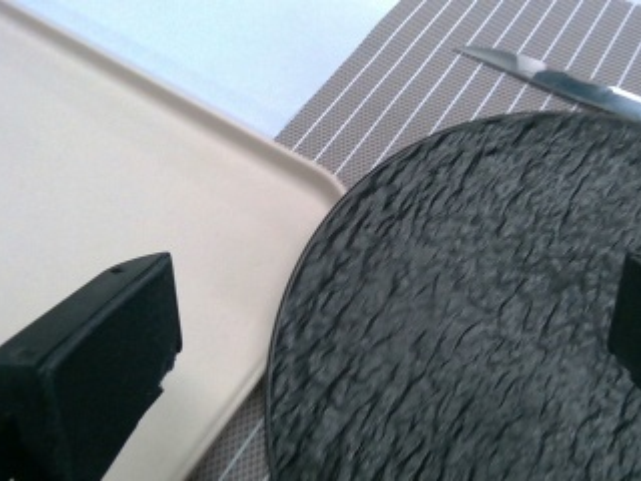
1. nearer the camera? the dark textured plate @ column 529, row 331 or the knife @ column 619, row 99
the dark textured plate
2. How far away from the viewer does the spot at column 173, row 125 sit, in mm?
224 mm
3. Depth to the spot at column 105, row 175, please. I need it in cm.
21.6 cm
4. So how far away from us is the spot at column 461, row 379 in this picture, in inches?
5.5 in
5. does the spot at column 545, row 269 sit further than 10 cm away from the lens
yes
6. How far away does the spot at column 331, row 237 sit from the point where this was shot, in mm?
161 mm
